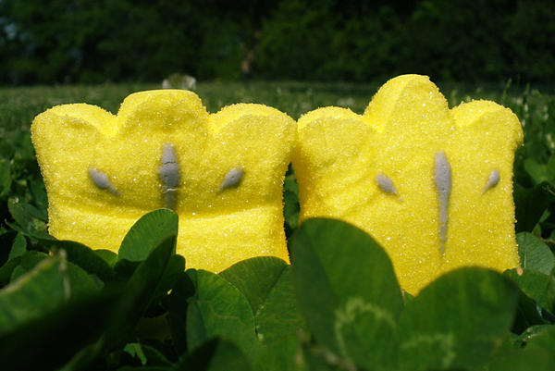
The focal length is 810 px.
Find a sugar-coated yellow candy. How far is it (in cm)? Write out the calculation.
Position in the image: (168, 173)
Edge pixels: (37, 158), (281, 186)
Apparent size = sqrt((281 - 37)^2 + (186 - 158)^2) = 246 px
Real size ≈ 4.2 cm
Distance = focal length * real size / apparent size = 810 * 4.2 / 246 = 13.8 cm
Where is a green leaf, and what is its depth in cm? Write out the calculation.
Position in the image: (140, 291)
Edge pixels: (108, 348), (172, 235)
Apparent size = sqrt((172 - 108)^2 + (348 - 235)^2) = 130 px
Real size ≈ 1.6 cm
Distance = focal length * real size / apparent size = 810 * 1.6 / 130 = 10.0 cm
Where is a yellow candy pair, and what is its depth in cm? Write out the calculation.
Position in the image: (250, 156)
Edge pixels: (43, 167), (509, 182)
Apparent size = sqrt((509 - 43)^2 + (182 - 167)^2) = 466 px
Real size ≈ 8.1 cm
Distance = focal length * real size / apparent size = 810 * 8.1 / 466 = 14.1 cm
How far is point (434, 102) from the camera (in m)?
0.14
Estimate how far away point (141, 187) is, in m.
0.14
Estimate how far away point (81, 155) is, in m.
0.14
